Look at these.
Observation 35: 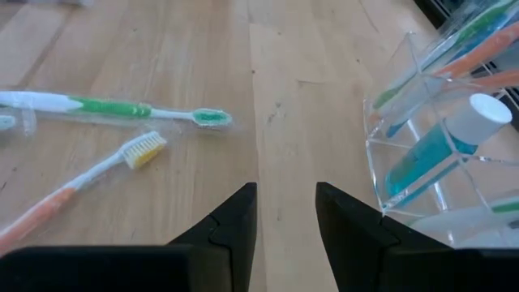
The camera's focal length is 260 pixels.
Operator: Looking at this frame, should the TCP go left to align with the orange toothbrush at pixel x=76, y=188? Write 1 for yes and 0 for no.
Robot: 1
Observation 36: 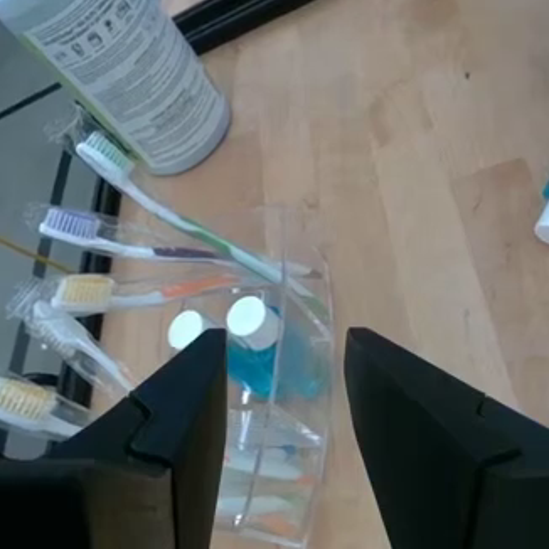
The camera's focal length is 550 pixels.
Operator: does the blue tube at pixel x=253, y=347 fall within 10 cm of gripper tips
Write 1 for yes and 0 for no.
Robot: 0
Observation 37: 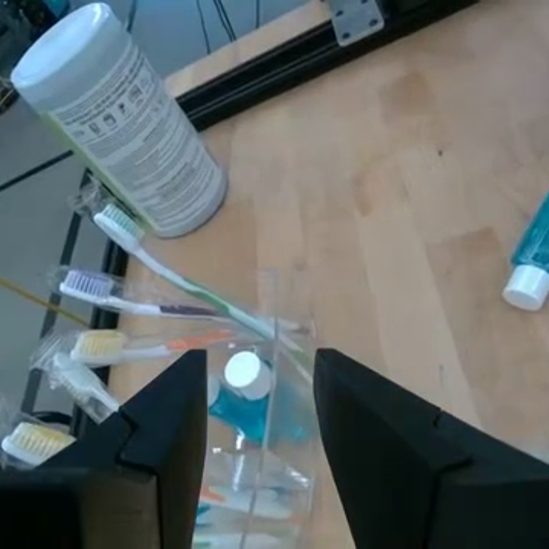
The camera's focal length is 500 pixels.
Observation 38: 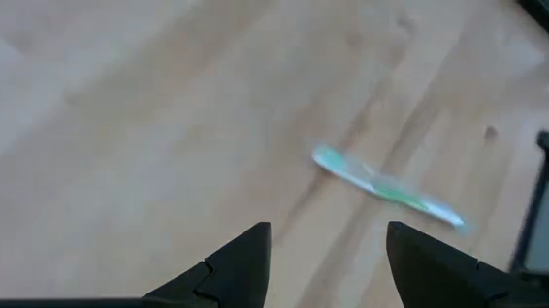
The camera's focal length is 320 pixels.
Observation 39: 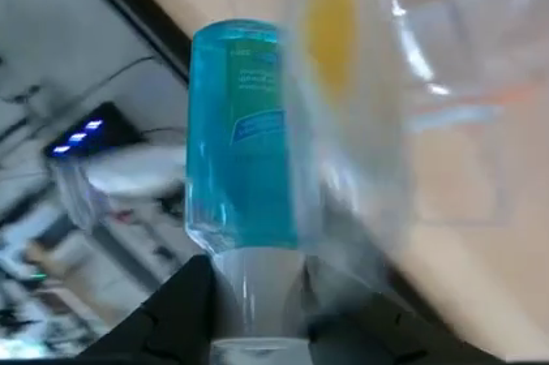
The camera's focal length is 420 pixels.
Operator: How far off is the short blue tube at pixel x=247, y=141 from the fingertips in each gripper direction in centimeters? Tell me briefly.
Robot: 0.3 cm to the left, 3.4 cm up and 0.0 cm forward, gripper frame.
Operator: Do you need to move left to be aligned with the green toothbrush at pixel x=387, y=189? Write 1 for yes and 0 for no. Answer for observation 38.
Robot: 0
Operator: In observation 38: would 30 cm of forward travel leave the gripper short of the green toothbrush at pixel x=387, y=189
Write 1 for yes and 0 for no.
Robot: 0
